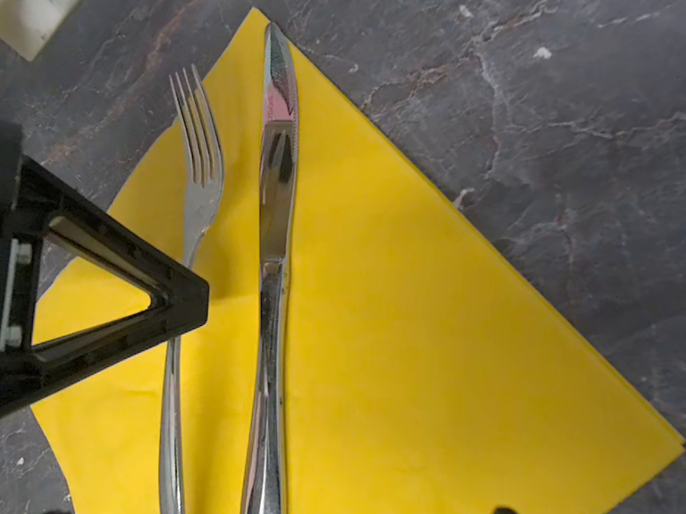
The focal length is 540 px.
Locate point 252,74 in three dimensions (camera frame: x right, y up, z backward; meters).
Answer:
(-0.039, 0.071, -0.218)

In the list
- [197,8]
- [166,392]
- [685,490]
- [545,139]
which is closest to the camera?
[685,490]

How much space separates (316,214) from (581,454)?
10.4 centimetres

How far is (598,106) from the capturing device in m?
0.161

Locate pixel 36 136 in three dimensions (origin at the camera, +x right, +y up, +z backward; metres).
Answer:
(-0.176, 0.065, -0.287)

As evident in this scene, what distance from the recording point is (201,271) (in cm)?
21.4

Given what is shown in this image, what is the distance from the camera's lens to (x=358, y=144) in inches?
7.54

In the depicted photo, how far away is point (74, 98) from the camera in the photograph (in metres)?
0.275

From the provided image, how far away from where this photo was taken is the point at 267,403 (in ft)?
0.620

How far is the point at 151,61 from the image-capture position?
0.824 feet

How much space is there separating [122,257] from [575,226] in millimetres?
133

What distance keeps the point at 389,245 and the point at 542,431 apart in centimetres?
6.7

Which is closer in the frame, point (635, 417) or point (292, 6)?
point (635, 417)

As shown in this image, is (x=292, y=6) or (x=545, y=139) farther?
(x=292, y=6)

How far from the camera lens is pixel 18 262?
0.134m

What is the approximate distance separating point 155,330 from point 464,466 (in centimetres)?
10.2

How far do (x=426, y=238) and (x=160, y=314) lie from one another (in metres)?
0.089

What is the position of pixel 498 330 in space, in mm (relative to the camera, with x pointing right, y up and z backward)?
(43, -19, -162)

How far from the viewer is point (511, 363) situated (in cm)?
16.0

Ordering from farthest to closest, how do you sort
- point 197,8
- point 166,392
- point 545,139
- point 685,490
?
1. point 197,8
2. point 166,392
3. point 545,139
4. point 685,490

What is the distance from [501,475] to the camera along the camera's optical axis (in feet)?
0.513

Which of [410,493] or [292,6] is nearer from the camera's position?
[410,493]

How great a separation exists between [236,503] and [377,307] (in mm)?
84
